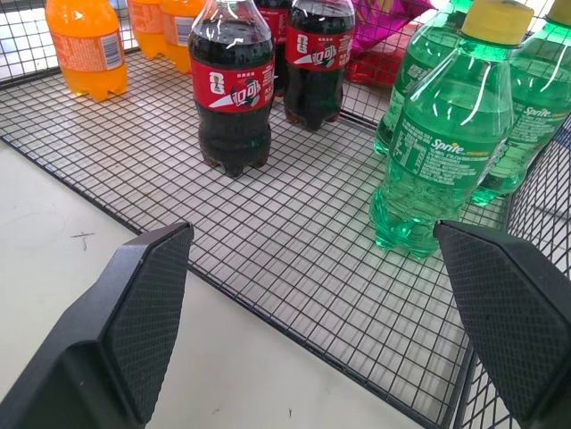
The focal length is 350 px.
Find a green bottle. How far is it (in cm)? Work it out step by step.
Location: (455, 124)
Endpoints: (406, 99), (497, 151)
Apparent size = √((497 − 406)² + (151 − 99)²) = 105 px
Physical size ≈ 5.7 cm
Distance from the camera = focal length × physical size / apparent size = 350 × 5.7 / 105 = 19.0 cm
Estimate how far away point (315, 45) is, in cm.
30.2
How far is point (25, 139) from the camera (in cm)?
30.6
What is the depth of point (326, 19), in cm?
29.2
